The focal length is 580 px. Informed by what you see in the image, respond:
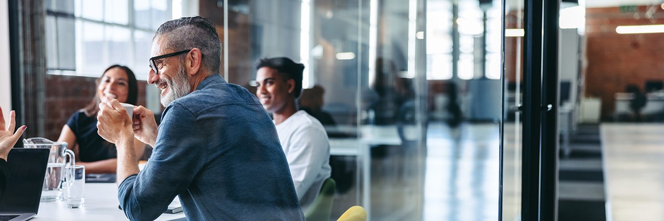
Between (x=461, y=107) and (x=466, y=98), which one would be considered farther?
(x=461, y=107)

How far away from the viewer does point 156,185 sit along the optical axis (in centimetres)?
135

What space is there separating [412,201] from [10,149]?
3.10m

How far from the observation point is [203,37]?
1.59 m

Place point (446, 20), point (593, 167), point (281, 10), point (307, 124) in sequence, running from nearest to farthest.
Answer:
1. point (307, 124)
2. point (281, 10)
3. point (446, 20)
4. point (593, 167)

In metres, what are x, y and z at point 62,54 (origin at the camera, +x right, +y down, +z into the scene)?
(-1.93, -0.40, 4.15)

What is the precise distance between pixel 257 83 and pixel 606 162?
24.4 feet

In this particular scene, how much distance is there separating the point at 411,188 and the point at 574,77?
7.98m

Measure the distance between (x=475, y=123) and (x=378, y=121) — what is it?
12.4 ft

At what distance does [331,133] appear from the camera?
13.1ft

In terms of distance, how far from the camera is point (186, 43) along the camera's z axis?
1557 mm

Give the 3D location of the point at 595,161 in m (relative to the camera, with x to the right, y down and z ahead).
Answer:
(4.09, 0.79, 9.02)

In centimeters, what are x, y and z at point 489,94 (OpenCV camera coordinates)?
(124, -13, 455)

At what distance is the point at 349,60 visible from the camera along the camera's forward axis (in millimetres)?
3957

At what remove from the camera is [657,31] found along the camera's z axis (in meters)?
17.5

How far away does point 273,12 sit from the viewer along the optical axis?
12.6ft

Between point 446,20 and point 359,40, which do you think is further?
point 446,20

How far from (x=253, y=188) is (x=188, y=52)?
42 cm

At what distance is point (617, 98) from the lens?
1797 cm

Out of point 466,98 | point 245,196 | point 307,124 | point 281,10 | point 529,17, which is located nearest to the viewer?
point 245,196

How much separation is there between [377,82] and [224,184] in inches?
107

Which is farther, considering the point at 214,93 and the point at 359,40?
the point at 359,40

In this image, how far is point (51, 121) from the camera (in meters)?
4.23
